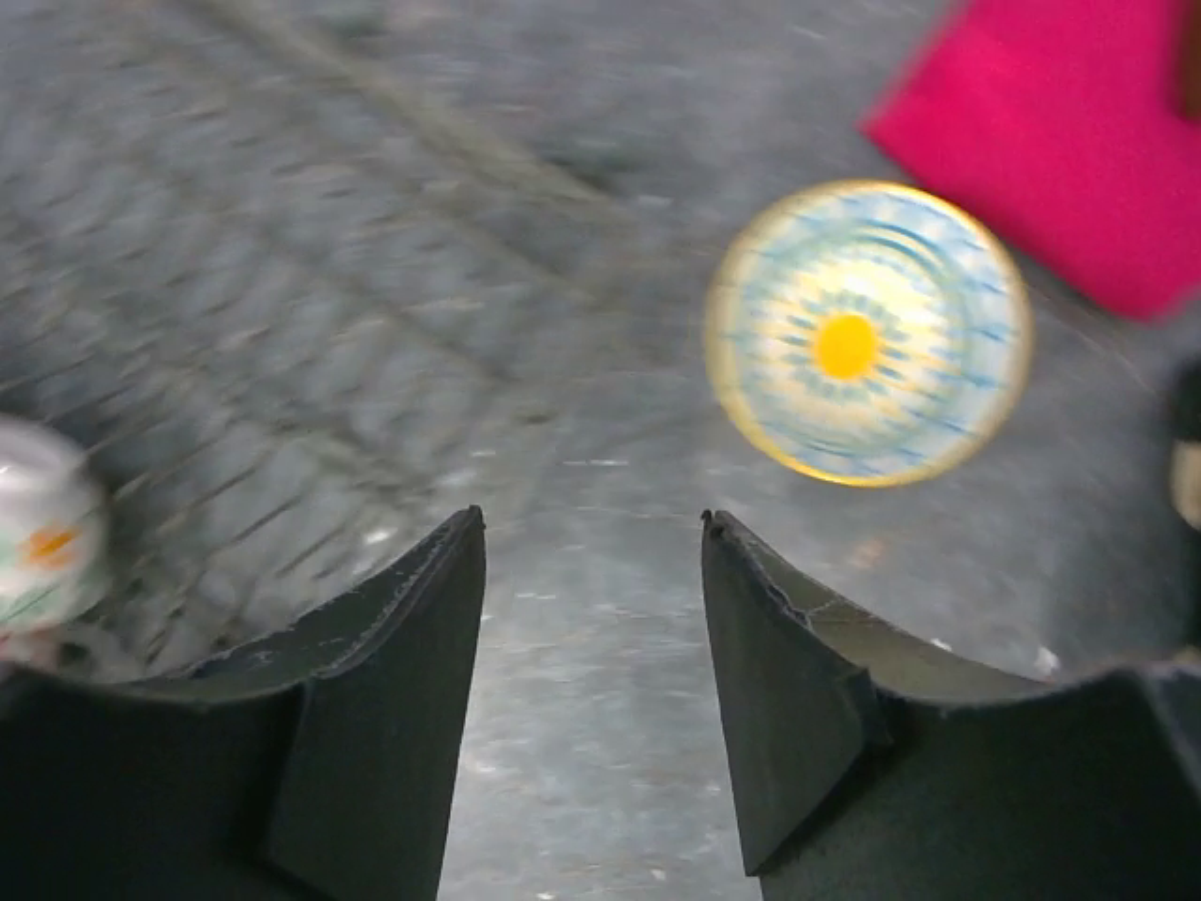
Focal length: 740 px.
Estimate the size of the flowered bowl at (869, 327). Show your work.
Actual span ≈ 12.6 cm
Edge pixels: (708, 334), (1031, 334)
Apparent span = 1031 - 708 = 323 px
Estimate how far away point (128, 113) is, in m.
0.397
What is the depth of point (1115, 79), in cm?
30.6
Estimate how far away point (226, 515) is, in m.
0.390
